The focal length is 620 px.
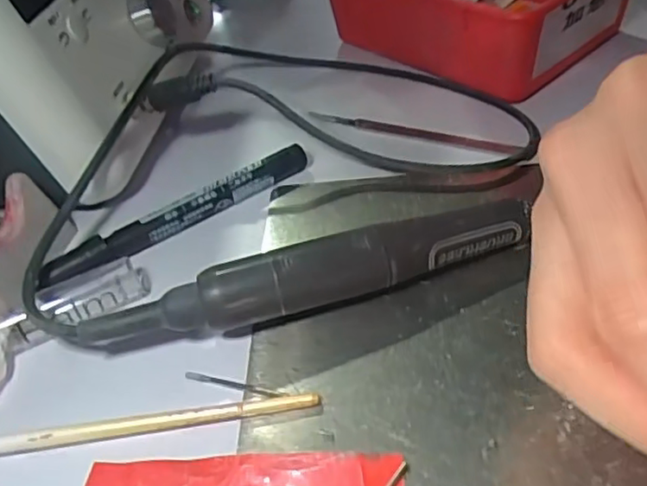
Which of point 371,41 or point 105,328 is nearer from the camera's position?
point 105,328

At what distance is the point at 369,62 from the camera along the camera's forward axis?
431 mm

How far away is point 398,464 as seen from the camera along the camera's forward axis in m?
0.212

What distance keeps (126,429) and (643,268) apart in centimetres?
18.6

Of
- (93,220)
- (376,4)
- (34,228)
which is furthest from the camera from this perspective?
(376,4)

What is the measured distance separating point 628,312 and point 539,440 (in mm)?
99

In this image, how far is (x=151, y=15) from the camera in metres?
0.360

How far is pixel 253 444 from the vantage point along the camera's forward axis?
0.752 feet

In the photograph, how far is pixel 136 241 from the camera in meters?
0.307

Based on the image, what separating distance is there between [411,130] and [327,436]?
0.650ft

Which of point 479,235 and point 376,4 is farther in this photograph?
point 376,4

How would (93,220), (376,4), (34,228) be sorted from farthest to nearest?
(376,4)
(93,220)
(34,228)

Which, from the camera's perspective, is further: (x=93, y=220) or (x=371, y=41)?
(x=371, y=41)

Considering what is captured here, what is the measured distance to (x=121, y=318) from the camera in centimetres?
24.7

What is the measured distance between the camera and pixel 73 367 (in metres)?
0.267

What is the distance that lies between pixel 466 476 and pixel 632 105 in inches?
5.17

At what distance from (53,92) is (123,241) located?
0.251ft

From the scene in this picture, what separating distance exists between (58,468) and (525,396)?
6.71 inches

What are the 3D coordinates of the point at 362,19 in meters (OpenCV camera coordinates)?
(0.028, -0.159, 0.432)

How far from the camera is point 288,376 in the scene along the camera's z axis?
0.808 feet

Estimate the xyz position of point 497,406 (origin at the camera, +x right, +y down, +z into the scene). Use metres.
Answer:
(0.063, 0.059, 0.222)

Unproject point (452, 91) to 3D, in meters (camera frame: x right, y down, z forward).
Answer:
(0.083, -0.098, 0.390)

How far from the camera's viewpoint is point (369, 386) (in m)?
0.237
